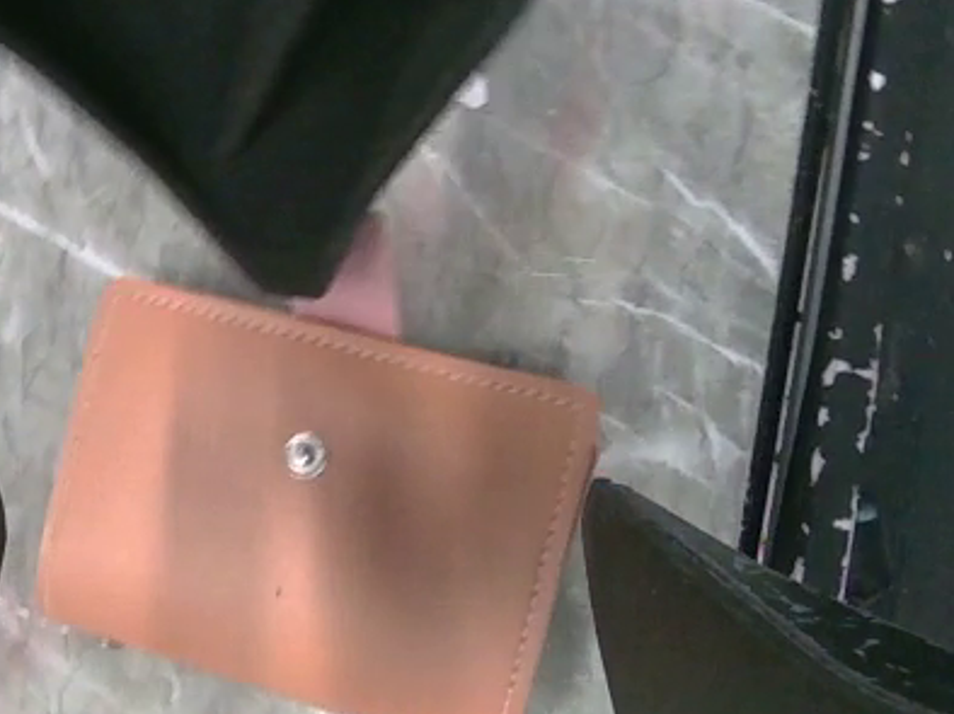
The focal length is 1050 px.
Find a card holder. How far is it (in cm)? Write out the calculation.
Position in the image: (315, 504)
Edges: (66, 445), (557, 577)
Size in the image = sqrt((557 - 66)^2 + (577 - 445)^2) = 508 px
Actual size ≈ 10.4 cm
Depth = focal length * actual size / size in the image = 1050 * 10.4 / 508 = 21.5 cm
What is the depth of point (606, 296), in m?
0.23
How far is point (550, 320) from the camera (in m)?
0.23
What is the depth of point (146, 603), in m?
0.21
